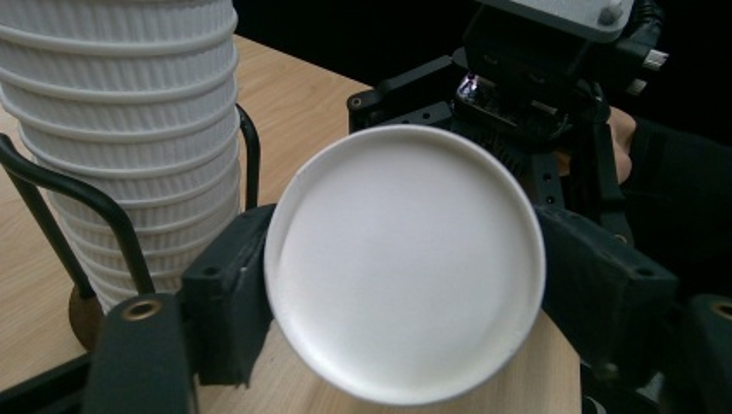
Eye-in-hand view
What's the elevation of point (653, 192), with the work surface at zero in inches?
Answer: 5 inches
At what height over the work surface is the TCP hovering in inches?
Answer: 6 inches
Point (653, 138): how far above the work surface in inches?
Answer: 6 inches
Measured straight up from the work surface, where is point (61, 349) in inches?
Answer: 0 inches
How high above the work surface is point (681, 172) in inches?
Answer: 5 inches
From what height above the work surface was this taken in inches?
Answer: 9 inches
